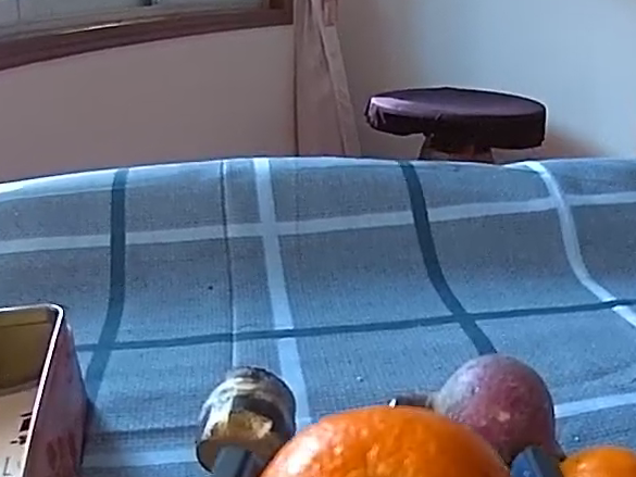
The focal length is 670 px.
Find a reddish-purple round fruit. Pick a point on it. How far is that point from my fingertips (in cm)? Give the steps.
Where the fingertips would meet: at (385, 469), depth ≈ 13.1 cm
Reddish-purple round fruit: at (493, 394), depth ≈ 24.0 cm
Ahead = object depth − fingertip depth = 24.0 − 13.1 = 10.9 cm
Right of the fingertips ≈ 3.9 cm
Down from the fingertips ≈ 0.1 cm
Distance = √(ahead² + right² + down²) = √(10.9² + 3.9² + 0.1²) = 11.6 cm
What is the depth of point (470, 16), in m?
2.43
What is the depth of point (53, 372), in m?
0.24
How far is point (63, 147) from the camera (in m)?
1.40
